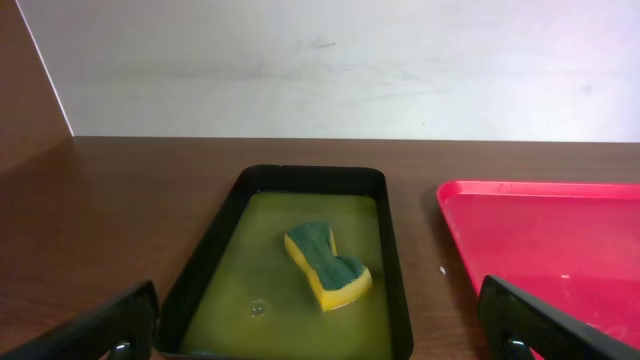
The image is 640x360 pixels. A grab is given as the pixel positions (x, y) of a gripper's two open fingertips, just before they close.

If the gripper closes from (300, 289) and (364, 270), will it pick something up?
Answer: Yes

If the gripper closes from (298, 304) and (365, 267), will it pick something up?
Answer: Yes

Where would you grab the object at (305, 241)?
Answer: [[295, 307], [373, 268]]

